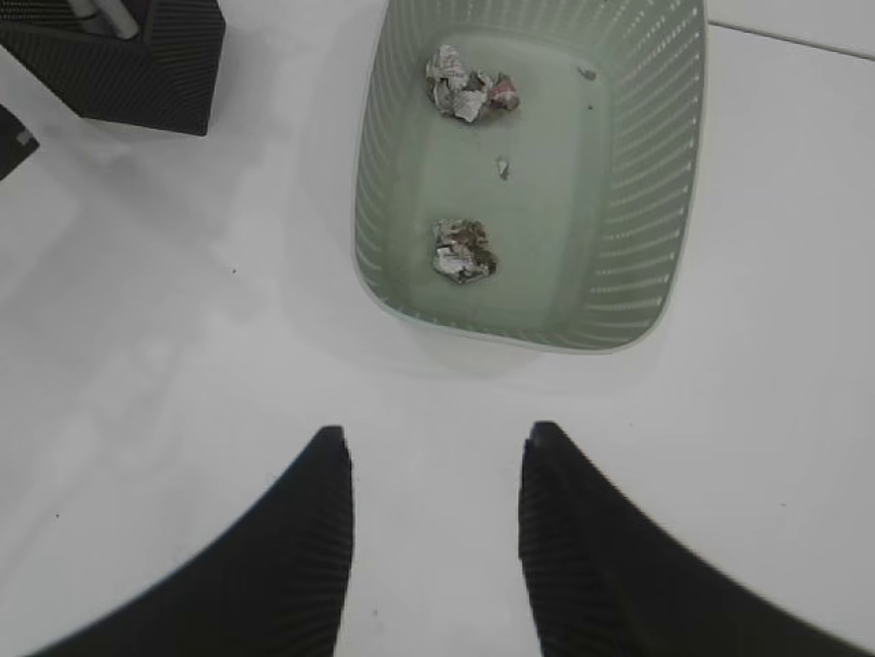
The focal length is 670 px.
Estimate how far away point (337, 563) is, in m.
0.100
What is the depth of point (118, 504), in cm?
35.9
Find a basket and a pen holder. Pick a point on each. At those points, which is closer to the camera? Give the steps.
Basket: pixel (656, 205), depth ≈ 34.7 cm
Pen holder: pixel (138, 62), depth ≈ 30.1 cm
Depths: 30.1 < 34.7
Closer: pen holder
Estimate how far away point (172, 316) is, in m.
0.374
